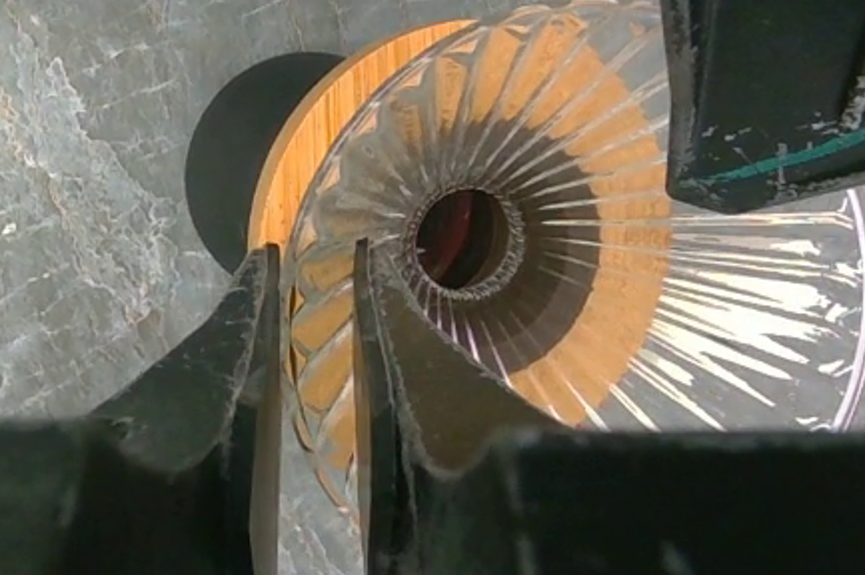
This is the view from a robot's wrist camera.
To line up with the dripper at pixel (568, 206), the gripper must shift right.
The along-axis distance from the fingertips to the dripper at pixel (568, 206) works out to 0.033m.
